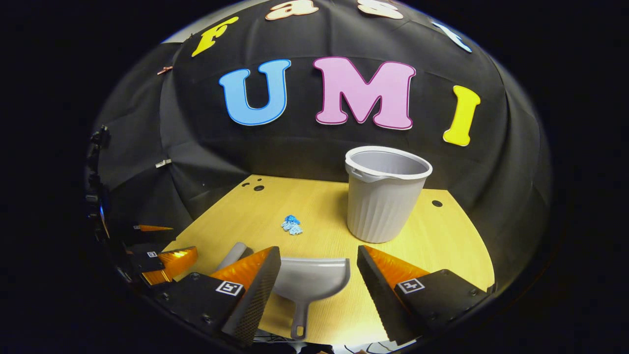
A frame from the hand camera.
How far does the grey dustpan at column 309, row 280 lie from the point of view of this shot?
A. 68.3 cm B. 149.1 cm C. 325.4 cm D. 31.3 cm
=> D.
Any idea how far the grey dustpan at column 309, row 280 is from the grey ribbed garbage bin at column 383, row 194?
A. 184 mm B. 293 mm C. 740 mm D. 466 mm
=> B.
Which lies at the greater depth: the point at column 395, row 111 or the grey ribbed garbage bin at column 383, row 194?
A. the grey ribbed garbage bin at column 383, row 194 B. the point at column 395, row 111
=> B.
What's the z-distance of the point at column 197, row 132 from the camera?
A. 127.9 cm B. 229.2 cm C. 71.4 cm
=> C.
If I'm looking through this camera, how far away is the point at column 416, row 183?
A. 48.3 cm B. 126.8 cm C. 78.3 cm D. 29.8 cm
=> D.
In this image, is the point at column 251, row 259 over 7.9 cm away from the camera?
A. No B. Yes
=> B.
